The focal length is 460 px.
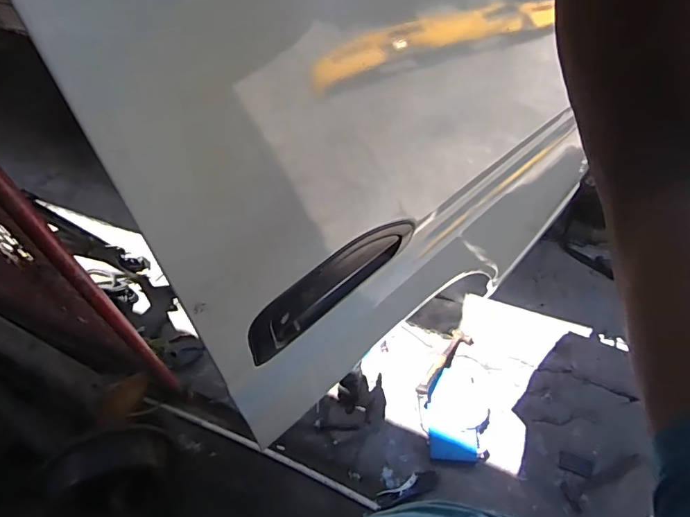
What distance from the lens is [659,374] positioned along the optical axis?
0.788 feet

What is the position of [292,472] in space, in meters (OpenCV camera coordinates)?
(-0.153, 0.622, 1.335)

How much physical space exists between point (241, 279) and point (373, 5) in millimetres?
2178

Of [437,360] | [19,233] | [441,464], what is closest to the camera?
[19,233]

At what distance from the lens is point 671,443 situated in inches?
8.81

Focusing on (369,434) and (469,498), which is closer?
(469,498)

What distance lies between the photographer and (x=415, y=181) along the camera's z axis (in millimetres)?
1862

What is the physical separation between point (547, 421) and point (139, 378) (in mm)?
1284

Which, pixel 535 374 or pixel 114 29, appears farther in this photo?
pixel 535 374

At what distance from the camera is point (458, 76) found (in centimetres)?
211.7

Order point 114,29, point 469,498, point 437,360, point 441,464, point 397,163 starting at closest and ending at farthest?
point 114,29 → point 469,498 → point 441,464 → point 437,360 → point 397,163

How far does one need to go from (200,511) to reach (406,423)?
0.65m

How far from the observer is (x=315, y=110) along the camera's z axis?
2.02m

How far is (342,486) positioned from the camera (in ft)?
4.39

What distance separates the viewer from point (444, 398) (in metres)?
1.50

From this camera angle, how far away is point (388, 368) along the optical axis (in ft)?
5.24

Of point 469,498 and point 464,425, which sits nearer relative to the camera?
point 469,498

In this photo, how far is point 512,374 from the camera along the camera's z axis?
1.54 meters

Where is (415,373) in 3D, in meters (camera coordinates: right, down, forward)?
(0.244, 0.397, 1.580)

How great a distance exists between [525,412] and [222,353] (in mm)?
1329

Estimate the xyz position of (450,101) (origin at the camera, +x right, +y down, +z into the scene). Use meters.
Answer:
(0.508, -0.756, 2.198)

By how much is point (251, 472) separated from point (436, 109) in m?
1.76

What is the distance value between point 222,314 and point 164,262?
0.09 m
